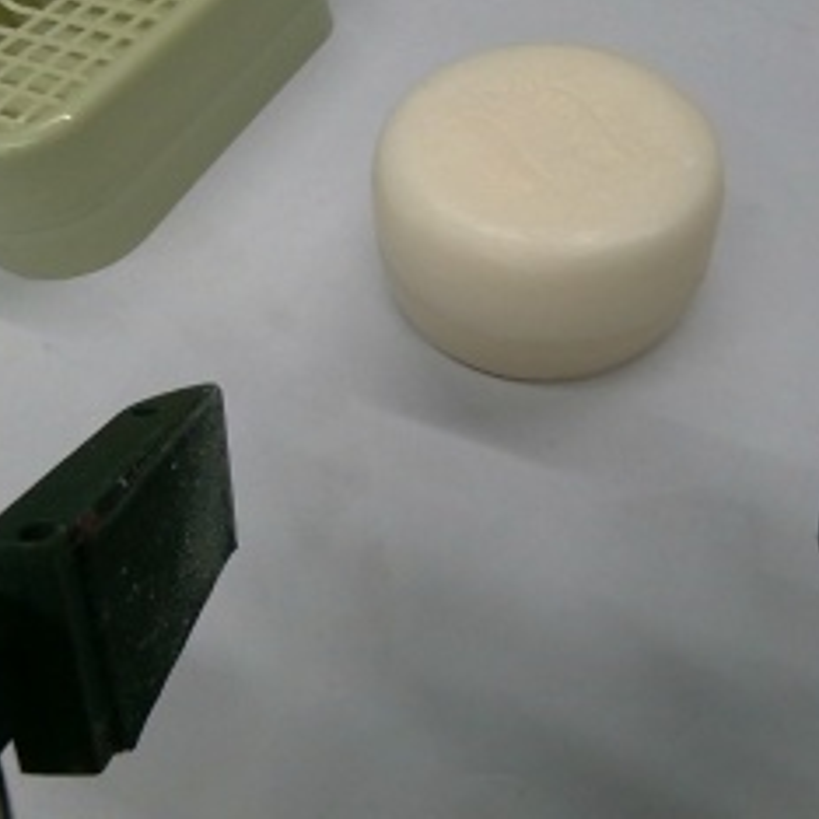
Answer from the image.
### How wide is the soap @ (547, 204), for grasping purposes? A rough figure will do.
Maybe 6 cm.

